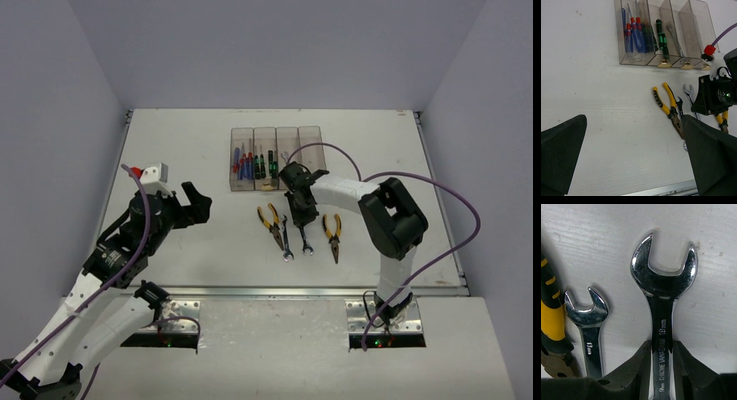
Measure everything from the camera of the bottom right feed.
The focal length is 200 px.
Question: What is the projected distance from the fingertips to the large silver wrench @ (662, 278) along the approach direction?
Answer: 1.0 cm

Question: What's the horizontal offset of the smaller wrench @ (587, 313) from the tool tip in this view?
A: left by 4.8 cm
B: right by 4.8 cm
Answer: A

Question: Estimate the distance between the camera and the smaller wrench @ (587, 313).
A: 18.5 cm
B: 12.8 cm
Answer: B

